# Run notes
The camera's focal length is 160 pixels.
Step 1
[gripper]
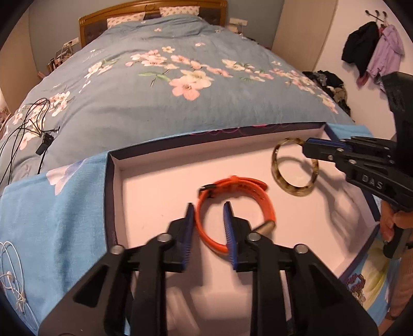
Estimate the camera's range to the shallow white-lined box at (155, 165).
15.0 cm
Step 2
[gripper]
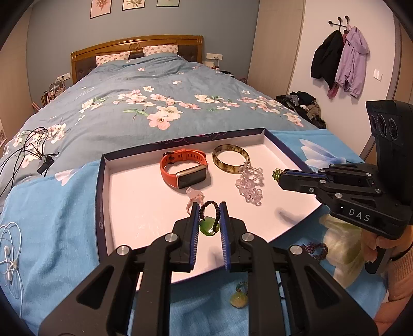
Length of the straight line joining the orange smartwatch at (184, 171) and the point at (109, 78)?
113.3 cm
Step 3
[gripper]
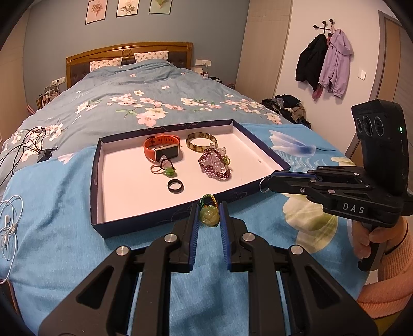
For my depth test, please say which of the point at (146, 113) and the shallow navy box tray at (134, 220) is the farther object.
the point at (146, 113)
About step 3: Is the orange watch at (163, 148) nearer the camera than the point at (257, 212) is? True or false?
false
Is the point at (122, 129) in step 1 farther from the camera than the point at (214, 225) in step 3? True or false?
true
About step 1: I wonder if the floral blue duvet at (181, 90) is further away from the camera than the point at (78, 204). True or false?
true
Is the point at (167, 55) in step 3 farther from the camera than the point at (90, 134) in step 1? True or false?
true
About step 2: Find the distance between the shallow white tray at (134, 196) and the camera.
18.7 cm
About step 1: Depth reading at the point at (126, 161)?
13.4 cm
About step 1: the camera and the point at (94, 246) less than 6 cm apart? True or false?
false
